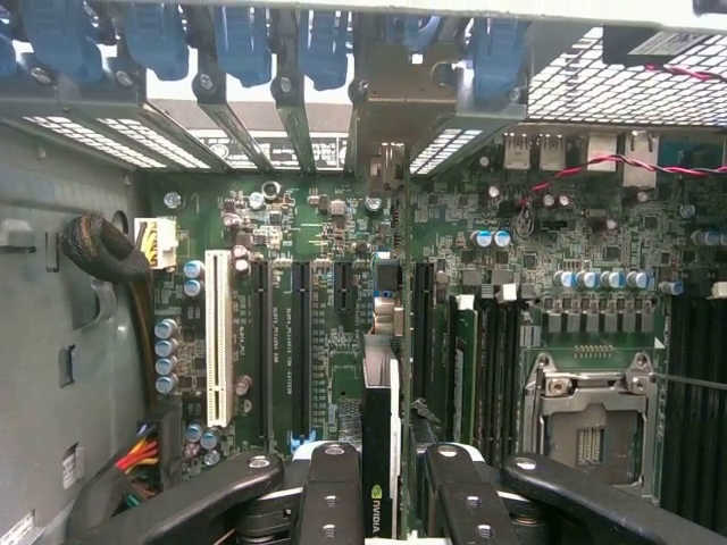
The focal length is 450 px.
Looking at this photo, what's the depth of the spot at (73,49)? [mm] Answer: About 102 mm.
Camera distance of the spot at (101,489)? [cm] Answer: Close to 17.1 cm.
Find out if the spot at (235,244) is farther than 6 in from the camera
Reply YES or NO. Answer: YES.
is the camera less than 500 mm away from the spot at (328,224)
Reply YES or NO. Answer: YES.
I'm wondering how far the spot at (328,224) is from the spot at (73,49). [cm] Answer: Around 13.7 cm, point to point.
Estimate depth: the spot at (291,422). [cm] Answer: I'd say 23.1 cm.
